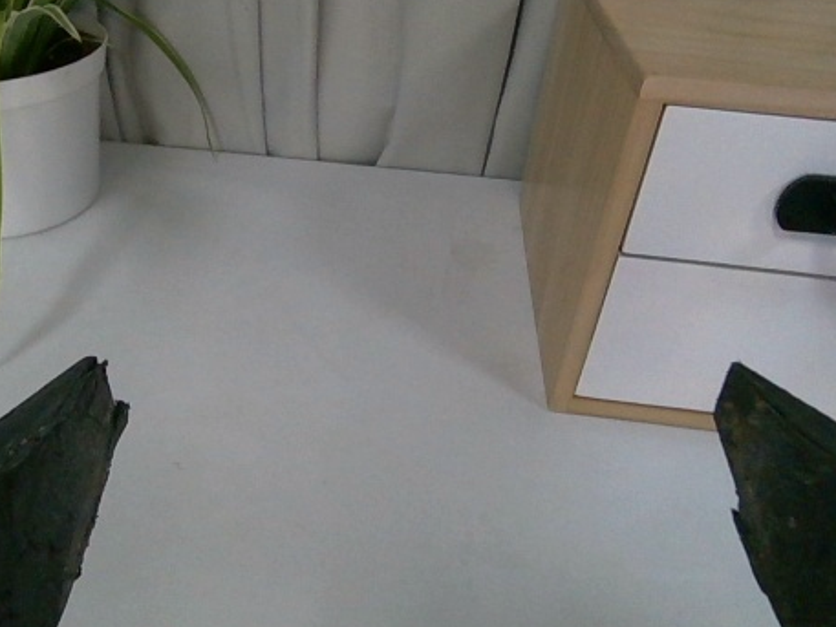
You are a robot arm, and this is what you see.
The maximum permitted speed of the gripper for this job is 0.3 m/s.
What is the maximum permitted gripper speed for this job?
0.3 m/s
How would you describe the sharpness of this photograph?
Slightly soft and grainy
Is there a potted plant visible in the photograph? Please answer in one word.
Yes
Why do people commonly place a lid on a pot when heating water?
A lid traps heat and steam, so the water boils sooner.
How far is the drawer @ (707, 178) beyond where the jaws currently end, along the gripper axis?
About 23 centimetres.
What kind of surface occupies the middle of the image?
A plain white, flat surface
